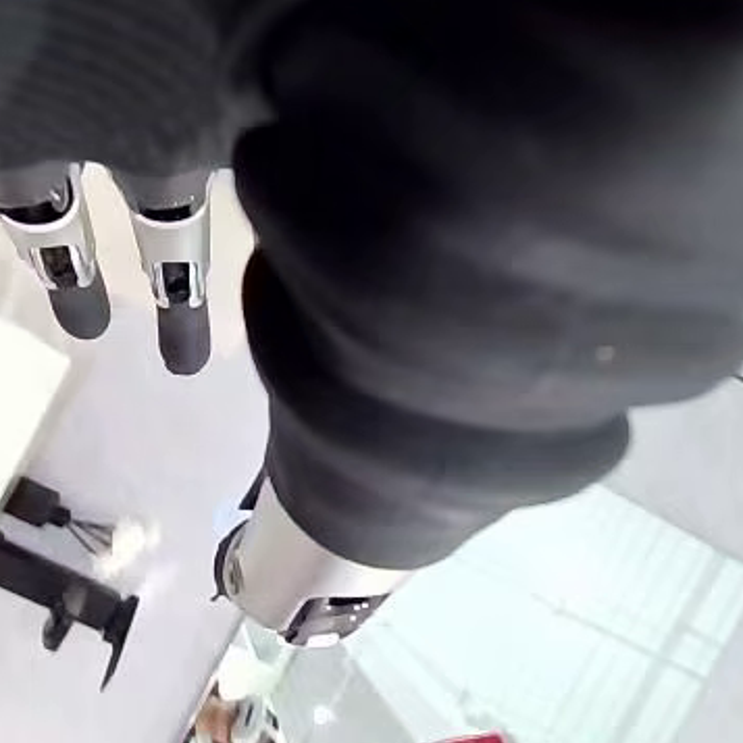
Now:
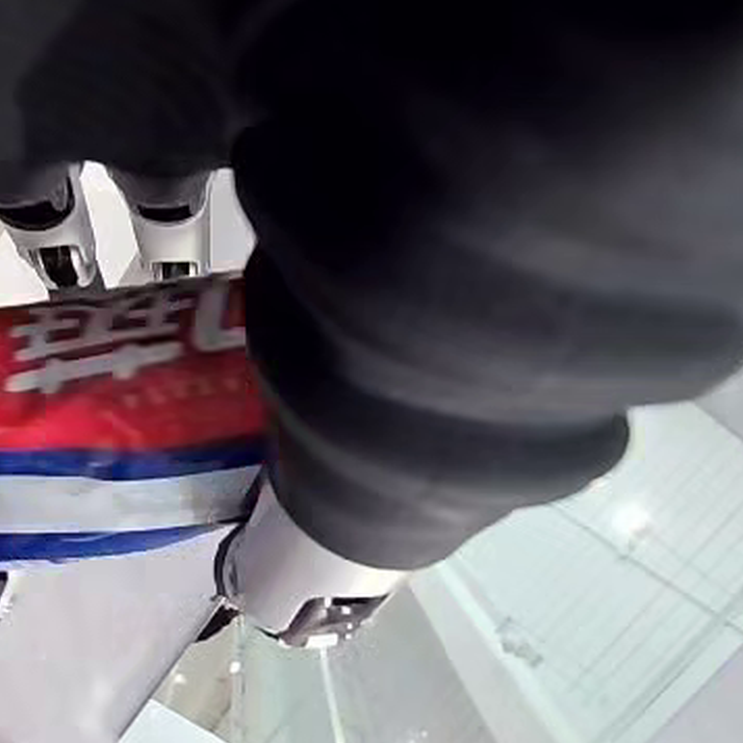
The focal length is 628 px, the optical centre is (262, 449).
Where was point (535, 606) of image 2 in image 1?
[488, 674]
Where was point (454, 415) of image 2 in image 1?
on the gripper
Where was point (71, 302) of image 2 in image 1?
moved
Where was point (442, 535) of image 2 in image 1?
on the gripper
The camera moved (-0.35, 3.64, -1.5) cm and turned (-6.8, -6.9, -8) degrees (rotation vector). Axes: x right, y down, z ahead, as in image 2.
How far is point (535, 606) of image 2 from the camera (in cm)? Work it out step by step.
In image 1: (488, 674)
Lens distortion: small
Without the rotation = (488, 674) rotated by (6.8, 6.9, 8) degrees = (537, 636)
Shift in y = 636 - 606 = 30 px
Pixels from centre = 636 - 449 = 187 px
Depth = (focal length * move down - pixels from centre * move ahead) / shift = (628 * 3.64 - 187 * (-1.5)) / 30 = (2285.92 - (-280.5)) / 30 = 2566.42 / 30 = 85.5 cm
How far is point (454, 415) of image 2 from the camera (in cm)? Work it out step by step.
In image 1: it moves with the camera, so can't triangulate
Depth by eye: about 6.5 cm
